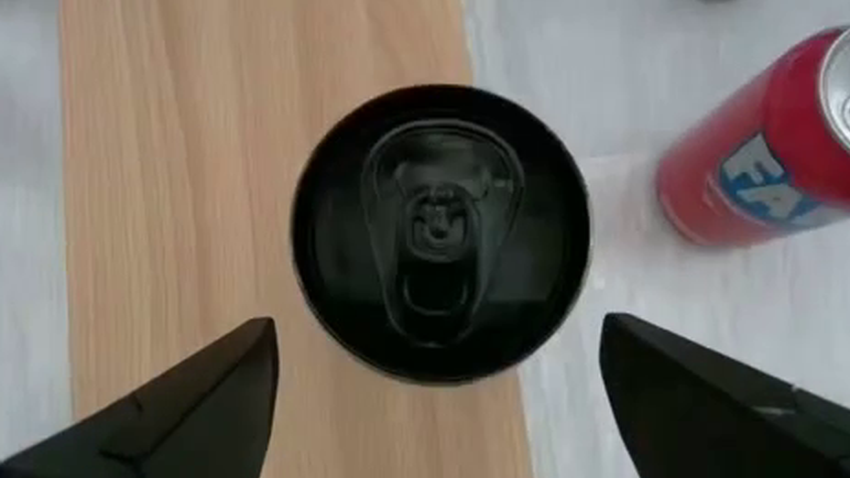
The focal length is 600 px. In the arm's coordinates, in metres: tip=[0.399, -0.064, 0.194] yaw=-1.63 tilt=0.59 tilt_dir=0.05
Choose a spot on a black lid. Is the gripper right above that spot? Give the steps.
Black lid: at (440, 217)
Going straight down, the gripper lands at: (444, 352)
Offset right in the image ≈ 0.000 m
Offset up in the image ≈ 0.024 m
Image right, in the arm's axes = (cos(yaw), sin(yaw)) = (cos(-1.63), sin(-1.63)) = (-0.059, -0.998)
Image up, in the arm's axes = (-sin(yaw), cos(yaw)) = (0.998, -0.059)
Move = offset right · image right + offset up · image up = 0.000 · (-0.059, -0.998) + 0.024 · (0.998, -0.059) = (0.024, -0.001) m
New position = tip + move = (0.399, -0.064) + (0.024, -0.001) = (0.423, -0.065) m
Distance to move = √(0.024² + (-0.001)²) = 0.024 m
Lined up (within 0.02 m)? 0.024 ≥ 0.02, so no
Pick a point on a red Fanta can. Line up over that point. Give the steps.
Red Fanta can: at (838, 136)
Going straight down, the gripper lands at: (444, 352)
Offset right in the image ≈ 0.128 m
Offset up in the image ≈ 0.072 m
Image right, in the arm's axes = (cos(yaw), sin(yaw)) = (cos(-1.63), sin(-1.63)) = (-0.059, -0.998)
Image up, in the arm's axes = (-sin(yaw), cos(yaw)) = (0.998, -0.059)
Move = offset right · image right + offset up · image up = 0.128 · (-0.059, -0.998) + 0.072 · (0.998, -0.059) = (0.064, -0.132) m
New position = tip + move = (0.399, -0.064) + (0.064, -0.132) = (0.463, -0.196) m
Distance to move = √(0.064² + (-0.132)²) = 0.147 m
Lined up to begin with (within 0.02 m)? 0.147 ≥ 0.02, so no
